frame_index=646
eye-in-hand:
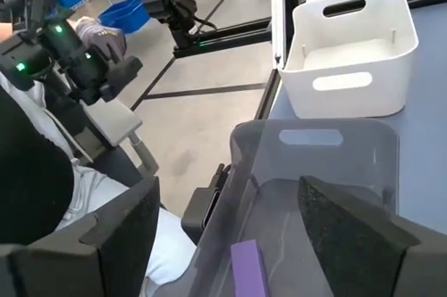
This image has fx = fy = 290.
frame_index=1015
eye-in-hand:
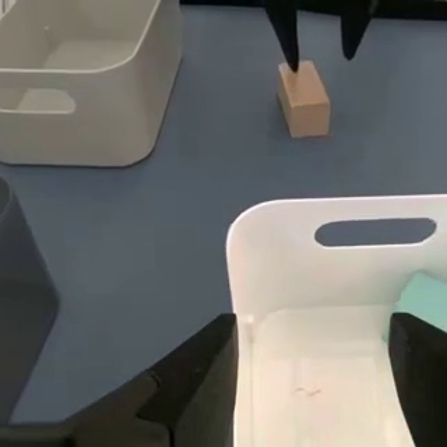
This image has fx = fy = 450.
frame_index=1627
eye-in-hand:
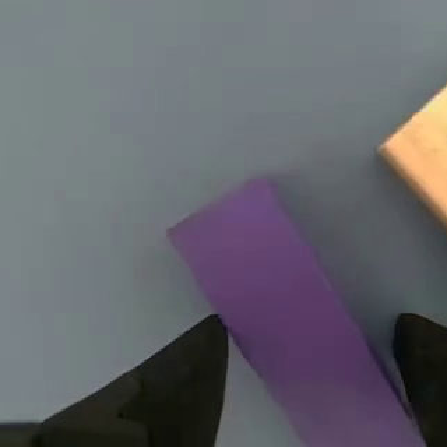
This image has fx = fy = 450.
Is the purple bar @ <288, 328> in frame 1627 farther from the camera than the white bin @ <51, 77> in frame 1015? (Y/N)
N

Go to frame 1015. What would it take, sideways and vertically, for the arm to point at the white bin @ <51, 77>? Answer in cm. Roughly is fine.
left by 14 cm and up by 6 cm

